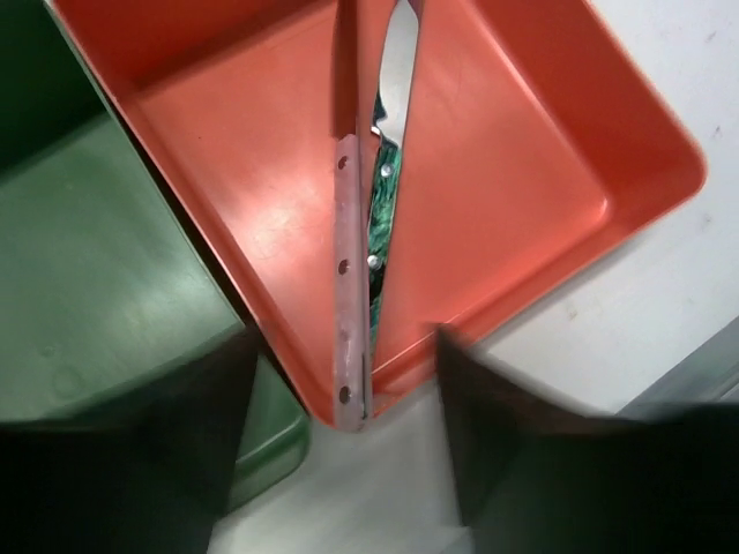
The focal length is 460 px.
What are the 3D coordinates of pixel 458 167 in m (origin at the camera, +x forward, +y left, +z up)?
(0.232, -0.050, 0.058)

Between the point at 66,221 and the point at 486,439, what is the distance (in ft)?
0.713

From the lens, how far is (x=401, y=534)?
21.1cm

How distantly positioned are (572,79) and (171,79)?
19.5 centimetres

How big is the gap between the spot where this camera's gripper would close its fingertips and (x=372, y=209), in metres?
0.089

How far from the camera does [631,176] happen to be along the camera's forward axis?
213 mm

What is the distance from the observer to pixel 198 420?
9.7cm

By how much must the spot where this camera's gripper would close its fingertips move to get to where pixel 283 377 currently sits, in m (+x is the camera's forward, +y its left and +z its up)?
(0.011, 0.022, -0.017)

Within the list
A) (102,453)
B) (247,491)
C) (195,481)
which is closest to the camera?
(102,453)

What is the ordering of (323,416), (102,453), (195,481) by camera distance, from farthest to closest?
(323,416) > (195,481) > (102,453)

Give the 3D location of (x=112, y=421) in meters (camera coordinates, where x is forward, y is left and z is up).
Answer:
(0.069, 0.038, -0.021)

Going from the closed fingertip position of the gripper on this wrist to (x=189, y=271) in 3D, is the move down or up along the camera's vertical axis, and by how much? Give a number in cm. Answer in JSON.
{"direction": "up", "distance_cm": 2.1}

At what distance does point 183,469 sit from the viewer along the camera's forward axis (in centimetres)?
8.9

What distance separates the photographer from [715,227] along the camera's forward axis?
0.240 metres

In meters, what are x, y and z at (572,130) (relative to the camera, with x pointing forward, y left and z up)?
(0.230, -0.108, 0.077)

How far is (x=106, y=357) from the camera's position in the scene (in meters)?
0.210

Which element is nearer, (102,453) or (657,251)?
(102,453)

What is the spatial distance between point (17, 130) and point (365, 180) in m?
0.161

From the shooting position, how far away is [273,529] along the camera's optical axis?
20.7cm

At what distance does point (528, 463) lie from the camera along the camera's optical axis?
0.064 meters

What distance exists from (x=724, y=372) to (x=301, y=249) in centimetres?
22.6

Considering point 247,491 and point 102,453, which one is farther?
point 247,491

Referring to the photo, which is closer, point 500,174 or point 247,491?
point 247,491

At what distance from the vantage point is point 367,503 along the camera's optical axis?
211 millimetres

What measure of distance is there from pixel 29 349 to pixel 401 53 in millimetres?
232

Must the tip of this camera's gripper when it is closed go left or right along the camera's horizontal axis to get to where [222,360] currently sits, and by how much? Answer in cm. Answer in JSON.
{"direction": "left", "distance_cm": 2.9}

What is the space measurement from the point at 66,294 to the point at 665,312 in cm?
29.7
